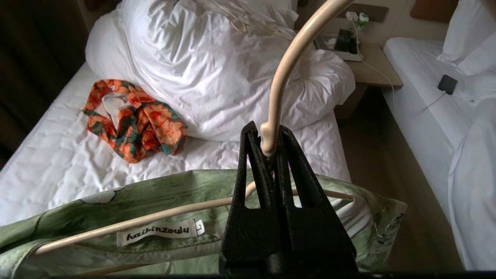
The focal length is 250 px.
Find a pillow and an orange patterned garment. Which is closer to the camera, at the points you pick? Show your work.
Pillow: pixel (472, 22), depth ~ 132.4 cm
Orange patterned garment: pixel (148, 133), depth ~ 84.4 cm
Depths: 84.4 < 132.4
Closer to the camera: orange patterned garment
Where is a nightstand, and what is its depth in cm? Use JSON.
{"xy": [369, 78], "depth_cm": 143.3}
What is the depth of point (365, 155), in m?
1.759
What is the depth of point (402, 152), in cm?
154.6
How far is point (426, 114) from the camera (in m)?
1.244
